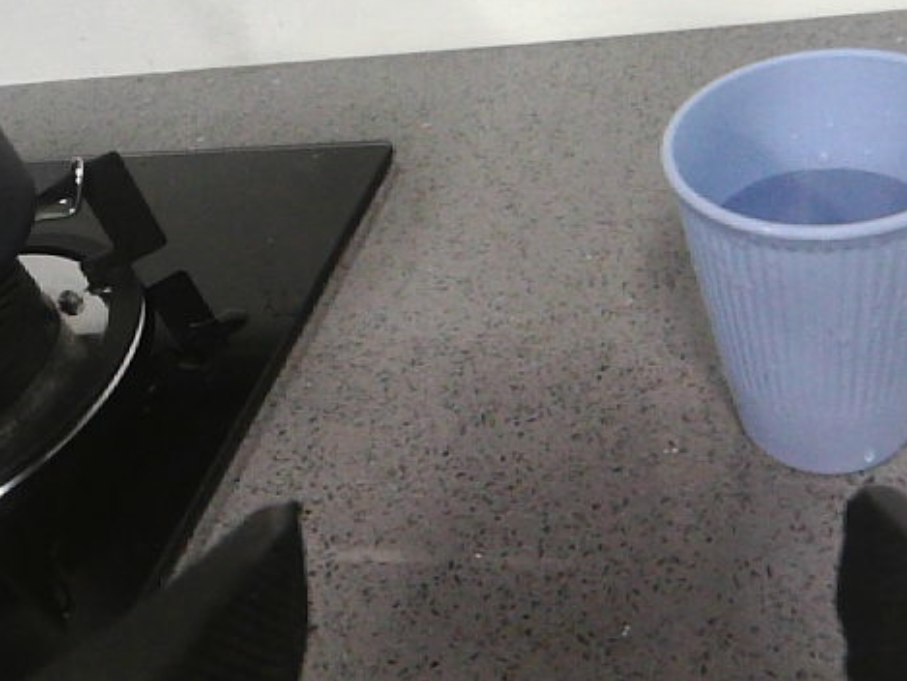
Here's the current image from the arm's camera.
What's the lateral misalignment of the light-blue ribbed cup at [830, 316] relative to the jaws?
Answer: right by 6.3cm
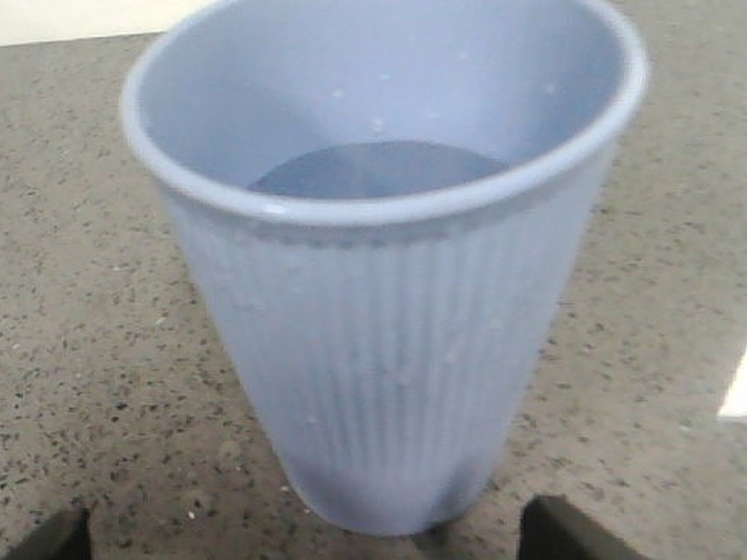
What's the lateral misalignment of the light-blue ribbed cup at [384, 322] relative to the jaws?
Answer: right by 1.1cm
